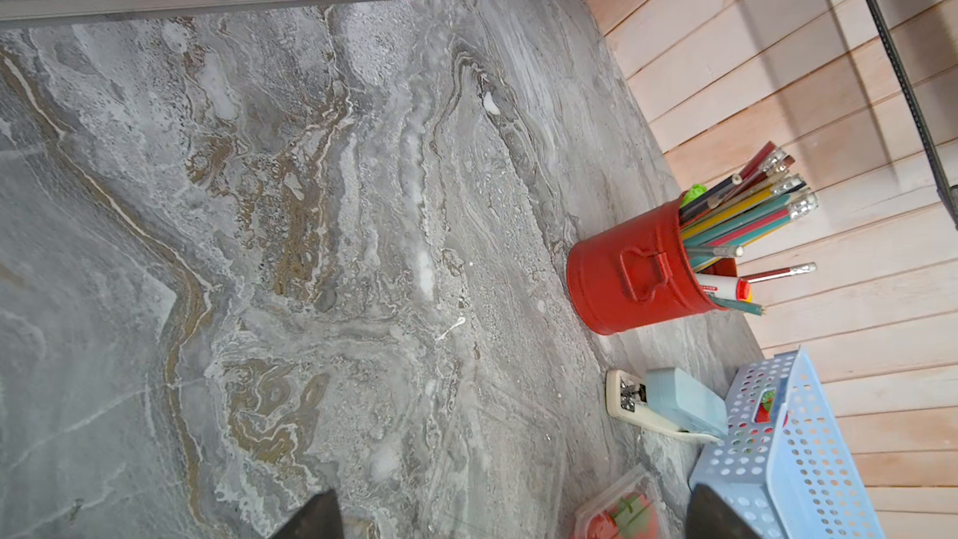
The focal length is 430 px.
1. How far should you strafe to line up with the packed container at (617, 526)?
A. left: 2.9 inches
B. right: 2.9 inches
B
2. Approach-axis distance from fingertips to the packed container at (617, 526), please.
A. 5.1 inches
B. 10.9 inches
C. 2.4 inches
A
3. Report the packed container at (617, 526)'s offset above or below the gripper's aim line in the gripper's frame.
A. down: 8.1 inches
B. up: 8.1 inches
A
